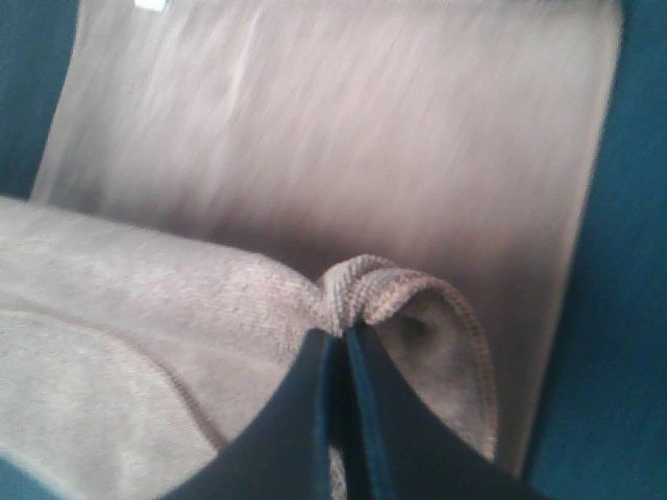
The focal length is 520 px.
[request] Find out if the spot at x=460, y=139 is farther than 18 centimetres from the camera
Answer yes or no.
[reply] yes
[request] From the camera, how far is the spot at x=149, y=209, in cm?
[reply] It's 30.4 centimetres away.
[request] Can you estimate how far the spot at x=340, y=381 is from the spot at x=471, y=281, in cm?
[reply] About 13.1 centimetres apart.
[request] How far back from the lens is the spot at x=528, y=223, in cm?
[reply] 21.9 centimetres.
